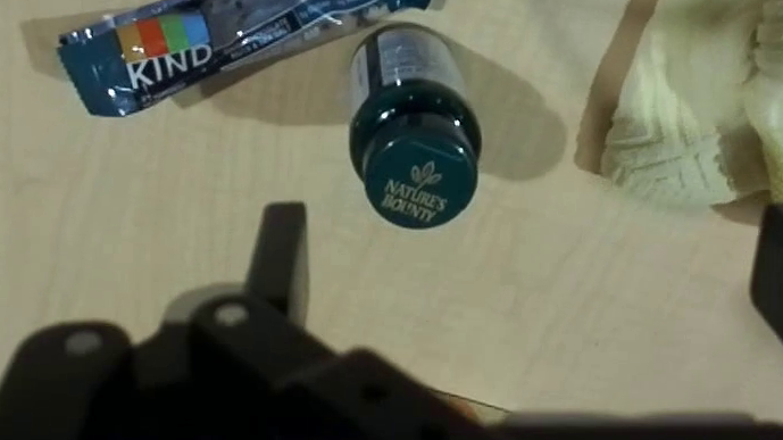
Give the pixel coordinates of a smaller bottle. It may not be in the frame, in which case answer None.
column 422, row 131
